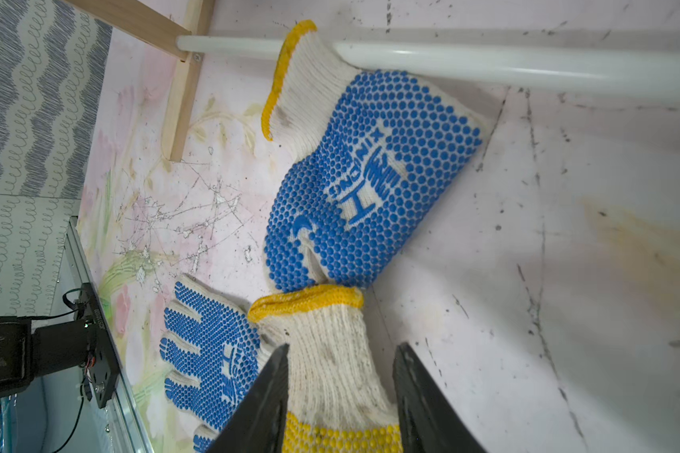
> To put a marker next to the gloves at [365, 182] on the side farthest from the rod at [498, 64], should it go on the right or left of the gloves at [365, 182] in the photo?
left
> If someone crossed the rod at [498, 64] over to the gripper's opposite side, would it move left or right as seen by the camera?
left
